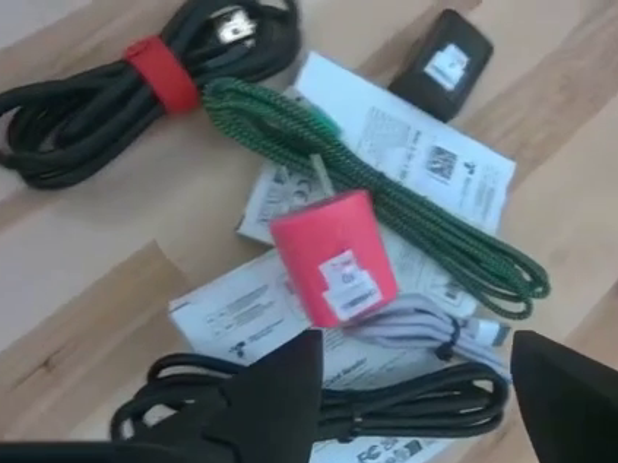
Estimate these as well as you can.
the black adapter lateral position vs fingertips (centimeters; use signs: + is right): 2.0
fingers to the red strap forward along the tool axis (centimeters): 8.7
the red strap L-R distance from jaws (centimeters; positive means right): -9.1
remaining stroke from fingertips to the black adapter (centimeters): 12.8
